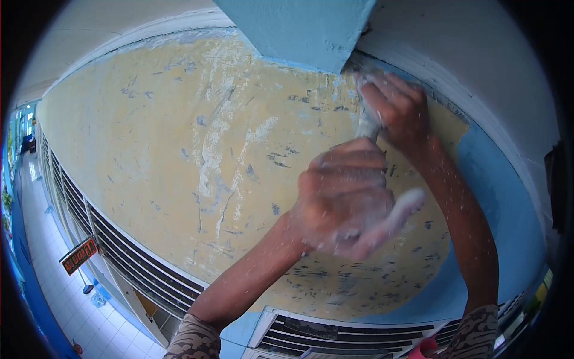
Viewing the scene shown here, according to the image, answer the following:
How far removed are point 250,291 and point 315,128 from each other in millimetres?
249

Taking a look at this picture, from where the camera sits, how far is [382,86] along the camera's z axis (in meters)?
0.165

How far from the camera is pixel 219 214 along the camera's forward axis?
349mm

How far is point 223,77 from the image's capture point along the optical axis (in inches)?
10.21

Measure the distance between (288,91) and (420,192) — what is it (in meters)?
0.291

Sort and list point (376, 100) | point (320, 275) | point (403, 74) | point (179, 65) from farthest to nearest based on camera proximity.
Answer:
point (320, 275) → point (179, 65) → point (403, 74) → point (376, 100)

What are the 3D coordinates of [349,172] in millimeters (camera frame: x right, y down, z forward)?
(45, -10, 123)

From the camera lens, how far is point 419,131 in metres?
0.169

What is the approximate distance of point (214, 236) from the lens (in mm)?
371

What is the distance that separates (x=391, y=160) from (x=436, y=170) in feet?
0.306

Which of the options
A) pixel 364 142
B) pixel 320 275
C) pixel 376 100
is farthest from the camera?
pixel 320 275

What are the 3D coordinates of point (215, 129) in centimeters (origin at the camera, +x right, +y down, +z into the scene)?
(-12.0, -10.0, 29.2)

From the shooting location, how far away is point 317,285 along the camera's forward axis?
37.5 cm

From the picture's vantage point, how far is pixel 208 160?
31.5cm

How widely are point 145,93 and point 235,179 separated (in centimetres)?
30.3

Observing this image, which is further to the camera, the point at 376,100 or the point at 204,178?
the point at 204,178

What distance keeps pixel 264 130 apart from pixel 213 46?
193 mm

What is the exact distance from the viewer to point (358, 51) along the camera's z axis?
0.212 metres

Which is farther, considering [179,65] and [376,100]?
[179,65]

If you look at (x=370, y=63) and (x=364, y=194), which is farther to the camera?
(x=370, y=63)

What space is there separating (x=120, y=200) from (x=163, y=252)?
0.222 metres

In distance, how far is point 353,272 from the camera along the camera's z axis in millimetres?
349

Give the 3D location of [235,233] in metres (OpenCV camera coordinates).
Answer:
(-0.101, 0.094, 0.359)
